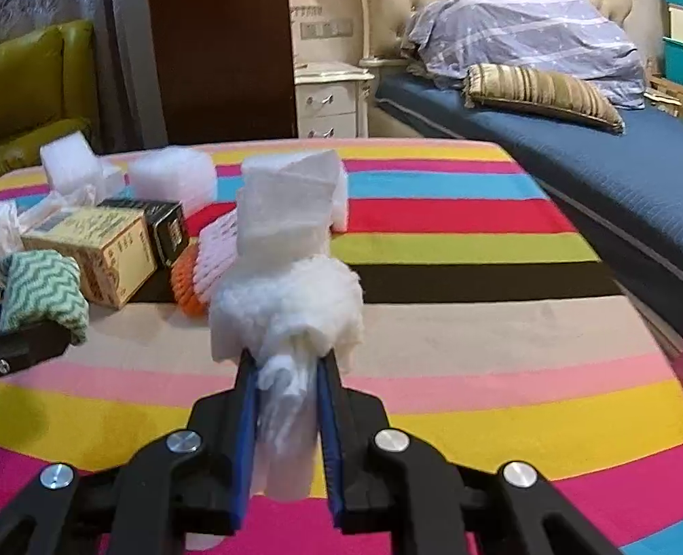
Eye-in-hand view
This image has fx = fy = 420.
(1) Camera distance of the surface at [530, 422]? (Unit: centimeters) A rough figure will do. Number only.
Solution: 19
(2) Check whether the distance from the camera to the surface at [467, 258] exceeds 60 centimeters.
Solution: Nope
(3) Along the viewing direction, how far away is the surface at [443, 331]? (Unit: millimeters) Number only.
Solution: 249
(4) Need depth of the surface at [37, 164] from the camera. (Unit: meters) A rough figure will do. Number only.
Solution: 0.88
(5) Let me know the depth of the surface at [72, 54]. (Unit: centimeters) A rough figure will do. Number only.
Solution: 121
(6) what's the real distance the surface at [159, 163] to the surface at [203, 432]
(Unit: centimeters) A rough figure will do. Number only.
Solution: 33
